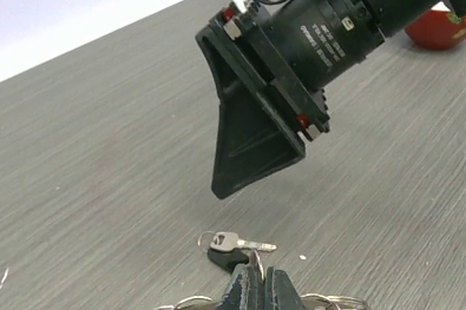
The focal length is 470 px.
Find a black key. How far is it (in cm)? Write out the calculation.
Location: (237, 257)
Edges: (211, 261), (248, 261)
Size in pixels = 248 - 211 = 37 px
Real size ≈ 2.9 cm
Depth = focal length · real size / size in pixels = 470 · 2.9 / 37 = 36.8 cm
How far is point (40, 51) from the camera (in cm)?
66.2
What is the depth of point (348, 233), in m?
0.38
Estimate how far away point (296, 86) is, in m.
0.28
